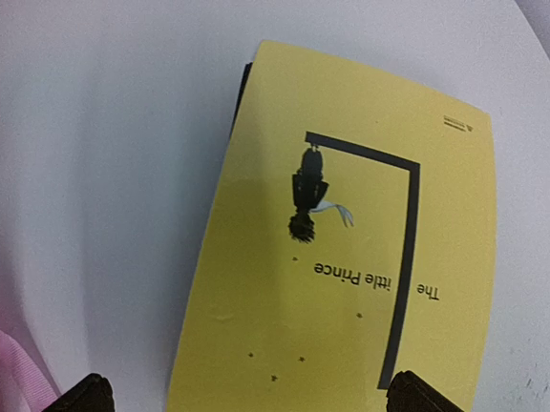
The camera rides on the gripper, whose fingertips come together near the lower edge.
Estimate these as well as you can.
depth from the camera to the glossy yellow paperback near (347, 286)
around 5.3 inches
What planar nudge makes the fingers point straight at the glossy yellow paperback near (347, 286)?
1.5 inches right / 0.2 inches up
